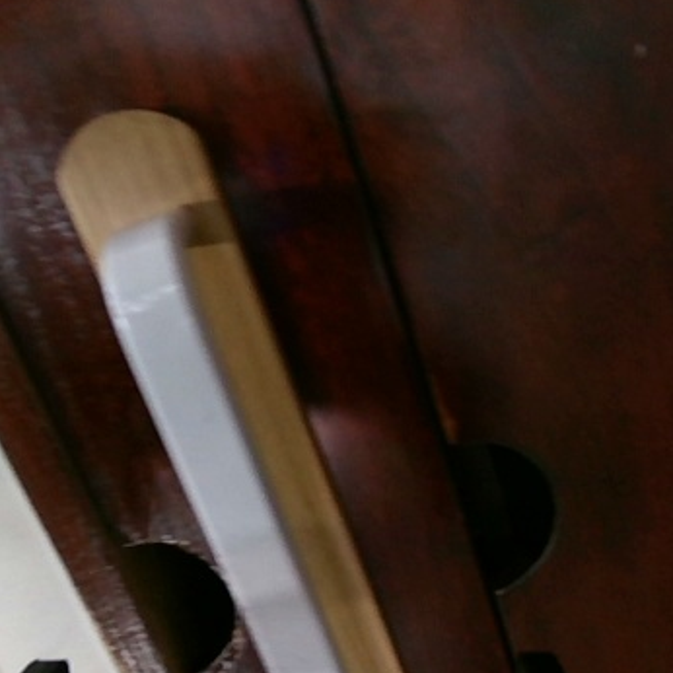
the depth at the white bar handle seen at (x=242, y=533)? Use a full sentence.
The camera sees the white bar handle seen at (x=242, y=533) at a depth of 5.6 inches.
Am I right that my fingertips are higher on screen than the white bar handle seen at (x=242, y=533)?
No.
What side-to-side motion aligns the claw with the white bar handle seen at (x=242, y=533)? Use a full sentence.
The left/right gap between the gripper fingers and the white bar handle seen at (x=242, y=533) measures 0.3 inches to the left.
